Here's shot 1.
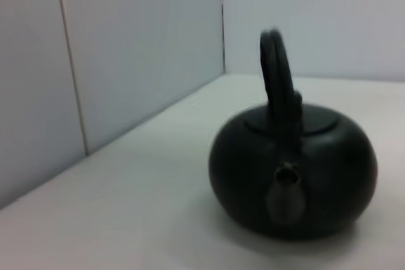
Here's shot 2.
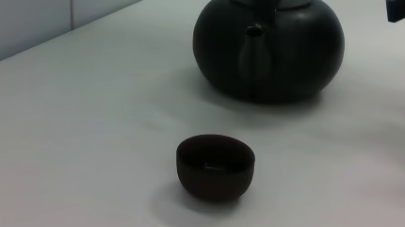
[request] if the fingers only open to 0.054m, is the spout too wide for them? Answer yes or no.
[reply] no
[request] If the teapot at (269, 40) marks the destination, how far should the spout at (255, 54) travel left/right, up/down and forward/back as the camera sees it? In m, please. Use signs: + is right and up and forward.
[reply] (+0.013, +0.011, +0.006)
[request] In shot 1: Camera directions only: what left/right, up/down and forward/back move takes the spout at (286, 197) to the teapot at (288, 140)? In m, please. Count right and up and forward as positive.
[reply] (+0.009, +0.037, +0.025)
